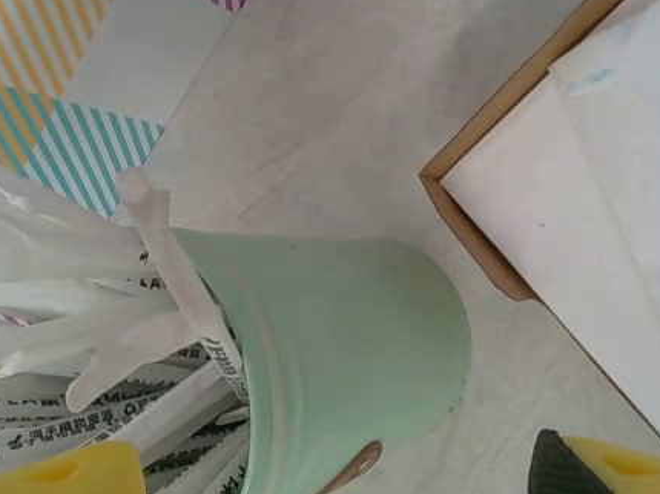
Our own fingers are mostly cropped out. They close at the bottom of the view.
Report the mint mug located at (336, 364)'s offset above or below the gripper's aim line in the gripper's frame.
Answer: down 1.9 inches
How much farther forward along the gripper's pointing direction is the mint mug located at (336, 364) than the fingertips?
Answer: 3.5 inches
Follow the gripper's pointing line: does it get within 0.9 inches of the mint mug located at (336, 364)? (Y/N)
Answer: N
